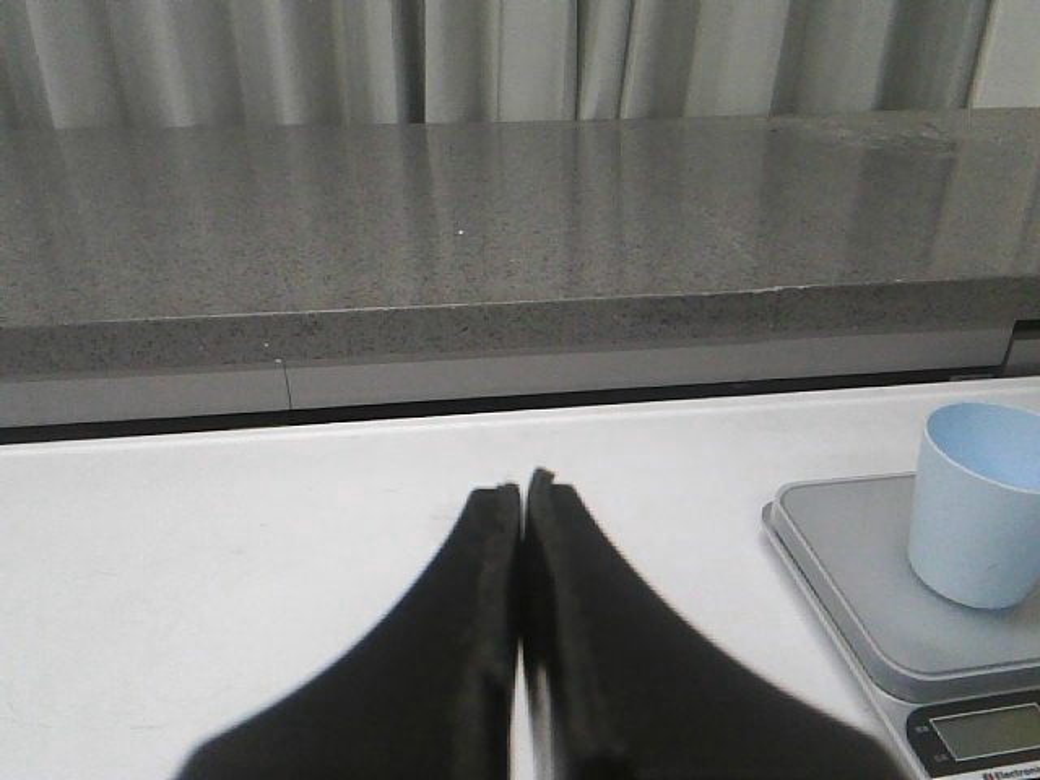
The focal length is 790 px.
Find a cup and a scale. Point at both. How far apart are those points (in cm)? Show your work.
Cup: at (972, 551), depth ~ 37.9 cm
Scale: at (948, 673), depth ~ 36.8 cm
Difference in the image plane ~ 5.6 cm
Depth difference = 37.9 - 36.8 = 1.1 cm
Straight-line distance = sqrt(difference in the image plane**2 + depth difference**2) = sqrt(5.6**2 + 1.1**2) = 5.7 cm
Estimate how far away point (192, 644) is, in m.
0.426
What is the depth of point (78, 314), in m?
0.563
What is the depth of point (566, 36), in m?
1.091
